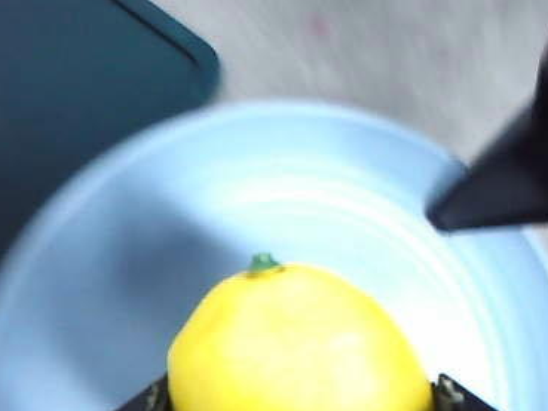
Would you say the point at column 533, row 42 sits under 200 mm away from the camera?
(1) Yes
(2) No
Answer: (2) No
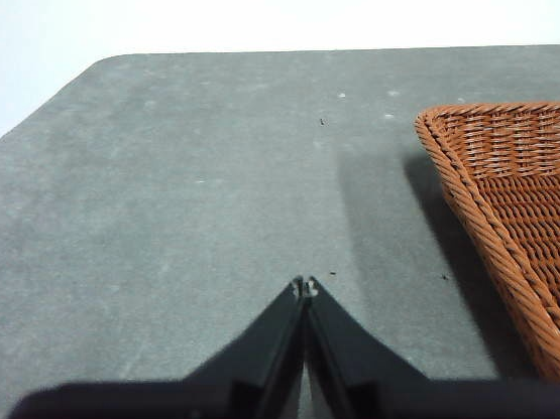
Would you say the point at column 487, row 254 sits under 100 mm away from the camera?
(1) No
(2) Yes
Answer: (1) No
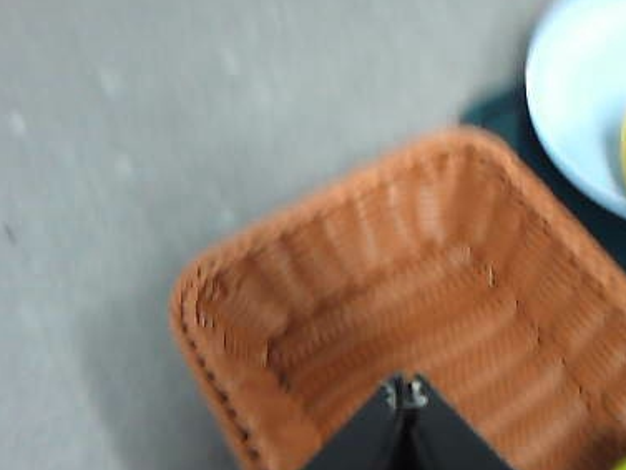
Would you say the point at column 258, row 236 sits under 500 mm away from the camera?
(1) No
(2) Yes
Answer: (2) Yes
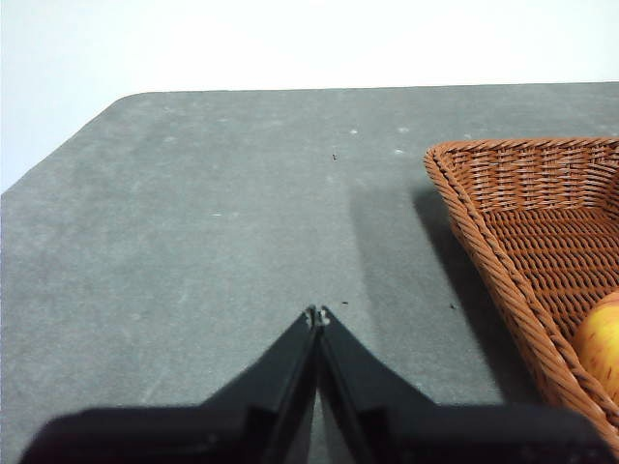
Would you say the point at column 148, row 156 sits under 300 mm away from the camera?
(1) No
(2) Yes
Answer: (1) No
